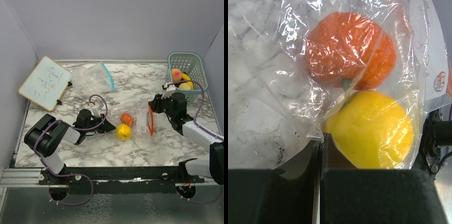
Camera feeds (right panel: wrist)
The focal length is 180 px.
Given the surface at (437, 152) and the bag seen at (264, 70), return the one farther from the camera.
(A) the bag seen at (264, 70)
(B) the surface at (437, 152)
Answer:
B
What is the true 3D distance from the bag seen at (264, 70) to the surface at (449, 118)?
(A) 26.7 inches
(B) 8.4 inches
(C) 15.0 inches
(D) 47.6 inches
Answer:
A
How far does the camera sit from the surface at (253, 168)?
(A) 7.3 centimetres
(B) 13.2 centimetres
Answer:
B
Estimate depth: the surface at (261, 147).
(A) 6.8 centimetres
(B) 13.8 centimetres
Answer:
B
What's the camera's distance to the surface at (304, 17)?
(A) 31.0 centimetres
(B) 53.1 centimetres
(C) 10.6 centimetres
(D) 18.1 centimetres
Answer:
D
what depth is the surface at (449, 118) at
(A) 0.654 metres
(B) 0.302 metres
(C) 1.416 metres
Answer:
A
